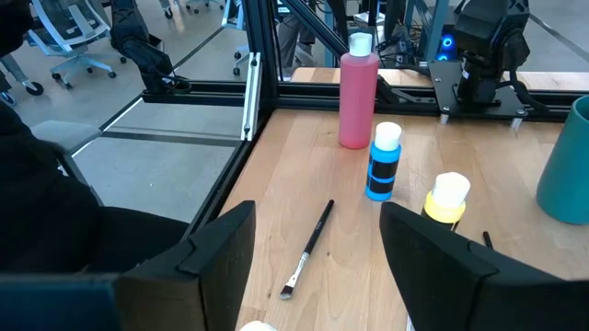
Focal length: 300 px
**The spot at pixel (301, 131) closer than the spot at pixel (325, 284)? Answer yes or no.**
no

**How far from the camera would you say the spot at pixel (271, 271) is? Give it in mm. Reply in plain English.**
Somewhere near 315 mm.

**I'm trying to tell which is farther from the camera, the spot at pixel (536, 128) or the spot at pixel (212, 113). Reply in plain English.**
It's the spot at pixel (212, 113).

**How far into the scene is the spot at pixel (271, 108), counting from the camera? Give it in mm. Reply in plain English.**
Depth: 562 mm.

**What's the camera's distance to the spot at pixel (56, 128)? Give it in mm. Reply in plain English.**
The depth is 653 mm.

